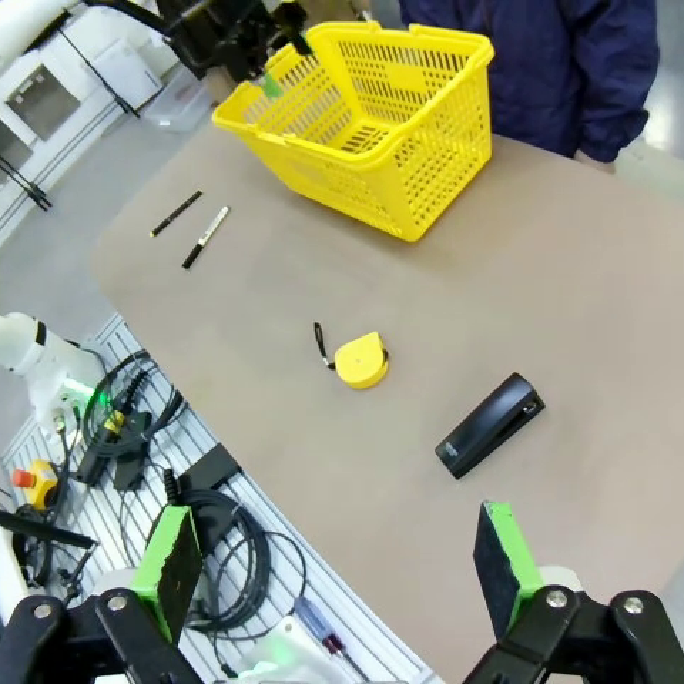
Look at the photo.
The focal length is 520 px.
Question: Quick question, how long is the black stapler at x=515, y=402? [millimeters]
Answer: 113 millimeters

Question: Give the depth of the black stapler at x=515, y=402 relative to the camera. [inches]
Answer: 18.3 inches

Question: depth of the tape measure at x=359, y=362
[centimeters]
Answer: 59.2 centimeters

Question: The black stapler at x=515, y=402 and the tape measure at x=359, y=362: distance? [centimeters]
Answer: 19.3 centimeters

